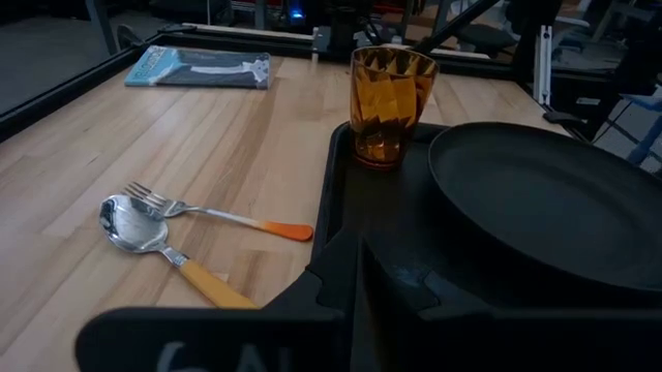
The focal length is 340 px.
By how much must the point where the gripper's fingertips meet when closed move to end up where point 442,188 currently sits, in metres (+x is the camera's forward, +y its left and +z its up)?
(0.200, -0.090, 0.020)

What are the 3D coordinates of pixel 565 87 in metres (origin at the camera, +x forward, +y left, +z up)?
(0.655, -0.457, 0.203)

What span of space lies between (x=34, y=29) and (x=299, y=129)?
4.09 meters

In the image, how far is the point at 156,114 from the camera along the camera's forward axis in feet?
1.43

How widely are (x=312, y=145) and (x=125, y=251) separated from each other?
23.0cm

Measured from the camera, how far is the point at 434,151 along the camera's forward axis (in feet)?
1.26

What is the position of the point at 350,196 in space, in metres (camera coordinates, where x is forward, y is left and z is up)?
(0.341, -0.017, -0.007)

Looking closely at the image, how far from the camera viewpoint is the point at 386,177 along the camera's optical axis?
1.226 feet

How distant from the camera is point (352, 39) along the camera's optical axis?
669 millimetres

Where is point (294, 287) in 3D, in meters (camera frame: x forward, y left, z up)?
(0.067, 0.008, -0.020)

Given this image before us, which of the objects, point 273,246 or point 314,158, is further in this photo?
point 314,158

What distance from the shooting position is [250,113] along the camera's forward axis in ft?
1.52

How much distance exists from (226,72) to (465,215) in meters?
0.45

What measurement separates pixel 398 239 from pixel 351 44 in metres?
0.50

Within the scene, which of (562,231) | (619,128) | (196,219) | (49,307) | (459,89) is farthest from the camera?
(619,128)

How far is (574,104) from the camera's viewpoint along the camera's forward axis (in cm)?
67.3

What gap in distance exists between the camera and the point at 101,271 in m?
0.24

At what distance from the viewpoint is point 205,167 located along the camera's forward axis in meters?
0.36

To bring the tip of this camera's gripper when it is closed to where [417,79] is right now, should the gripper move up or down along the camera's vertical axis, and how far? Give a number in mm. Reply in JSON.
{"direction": "up", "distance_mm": 124}

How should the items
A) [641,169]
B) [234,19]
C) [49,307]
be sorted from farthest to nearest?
[234,19], [641,169], [49,307]

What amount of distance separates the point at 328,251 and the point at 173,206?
25.9 cm

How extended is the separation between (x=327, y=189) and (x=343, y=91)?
29.1 cm

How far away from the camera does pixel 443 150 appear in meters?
0.40

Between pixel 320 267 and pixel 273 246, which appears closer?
pixel 320 267

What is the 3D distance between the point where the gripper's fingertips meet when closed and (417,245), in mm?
201

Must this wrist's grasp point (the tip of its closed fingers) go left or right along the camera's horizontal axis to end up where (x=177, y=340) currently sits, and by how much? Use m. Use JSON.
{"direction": "left", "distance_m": 0.026}

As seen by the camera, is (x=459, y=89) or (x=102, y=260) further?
(x=459, y=89)
